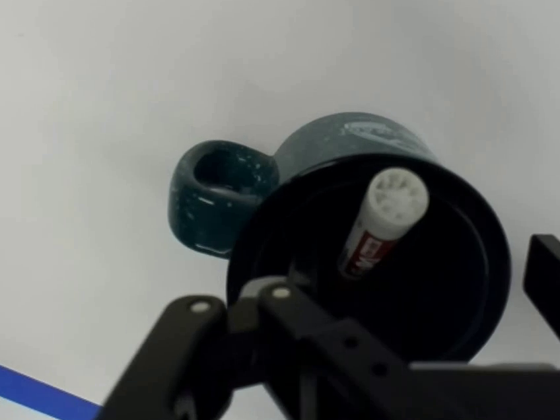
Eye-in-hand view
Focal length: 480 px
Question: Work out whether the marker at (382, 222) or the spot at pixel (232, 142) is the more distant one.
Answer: the spot at pixel (232, 142)

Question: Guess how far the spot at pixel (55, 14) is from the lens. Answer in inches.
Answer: roughly 9.0 inches

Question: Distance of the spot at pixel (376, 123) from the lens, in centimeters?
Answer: roughly 21.1 centimeters

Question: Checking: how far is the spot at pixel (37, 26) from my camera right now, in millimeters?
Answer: roughly 230 millimeters

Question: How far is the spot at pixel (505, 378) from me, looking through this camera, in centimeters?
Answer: roughly 8.9 centimeters

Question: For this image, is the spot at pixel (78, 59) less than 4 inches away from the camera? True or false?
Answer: false

